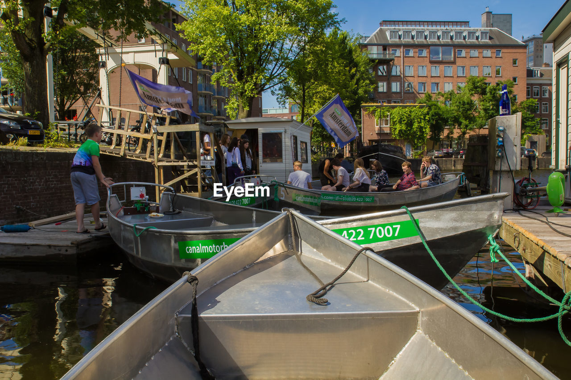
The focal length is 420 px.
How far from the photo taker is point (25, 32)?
1255 cm

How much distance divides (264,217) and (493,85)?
57224 millimetres

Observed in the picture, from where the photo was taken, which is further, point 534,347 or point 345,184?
point 345,184

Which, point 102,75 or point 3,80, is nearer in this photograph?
point 102,75

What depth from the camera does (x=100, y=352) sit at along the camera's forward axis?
2.03 metres

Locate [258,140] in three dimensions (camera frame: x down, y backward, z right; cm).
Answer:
(-177, -1518, -99)

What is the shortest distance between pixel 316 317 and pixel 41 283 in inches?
229

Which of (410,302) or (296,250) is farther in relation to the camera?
(296,250)

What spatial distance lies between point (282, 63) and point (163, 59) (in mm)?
10161

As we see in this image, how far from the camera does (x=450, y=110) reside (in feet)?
160

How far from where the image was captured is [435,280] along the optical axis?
17.5ft

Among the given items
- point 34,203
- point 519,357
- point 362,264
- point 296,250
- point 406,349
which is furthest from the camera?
point 34,203

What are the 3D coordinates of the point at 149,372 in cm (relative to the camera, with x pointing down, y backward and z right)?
(97, -225, -72)

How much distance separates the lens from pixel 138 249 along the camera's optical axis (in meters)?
6.01

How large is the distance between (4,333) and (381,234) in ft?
14.3

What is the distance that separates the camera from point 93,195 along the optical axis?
7320 mm

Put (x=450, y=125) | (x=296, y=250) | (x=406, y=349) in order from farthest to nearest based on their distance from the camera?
(x=450, y=125) → (x=296, y=250) → (x=406, y=349)

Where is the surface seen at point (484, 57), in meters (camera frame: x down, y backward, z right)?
(-19.89, -63.06, 29.80)

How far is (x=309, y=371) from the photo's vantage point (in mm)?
2576

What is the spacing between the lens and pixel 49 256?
24.0 feet

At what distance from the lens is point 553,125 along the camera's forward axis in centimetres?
1314

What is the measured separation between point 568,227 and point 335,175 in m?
6.82

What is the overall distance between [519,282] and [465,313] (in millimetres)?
5141
